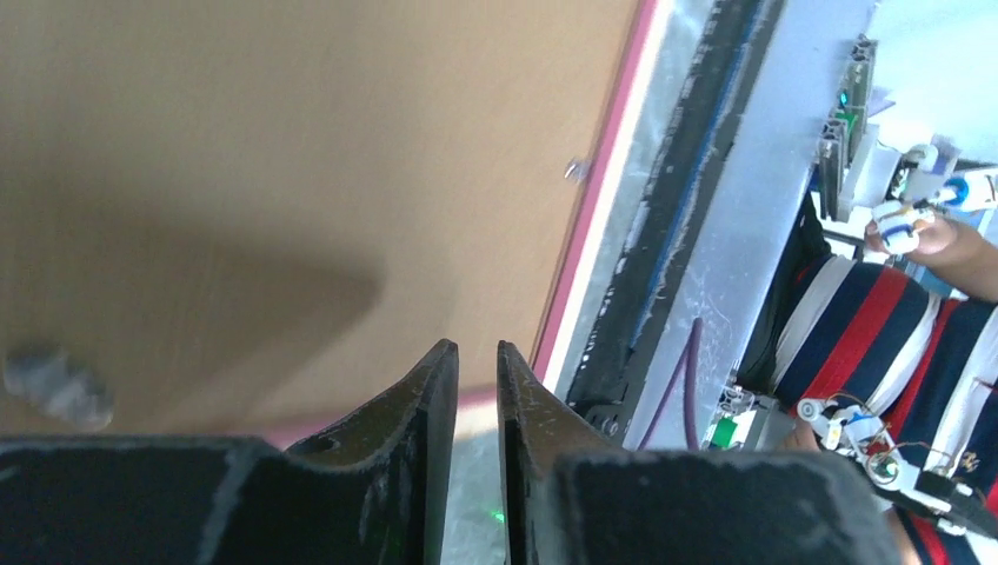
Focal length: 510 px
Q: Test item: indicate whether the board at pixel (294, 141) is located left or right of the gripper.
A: Left
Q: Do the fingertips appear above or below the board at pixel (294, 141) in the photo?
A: Below
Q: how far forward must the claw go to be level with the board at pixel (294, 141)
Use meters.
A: 0.035 meters
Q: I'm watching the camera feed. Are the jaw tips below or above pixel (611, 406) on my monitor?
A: Above
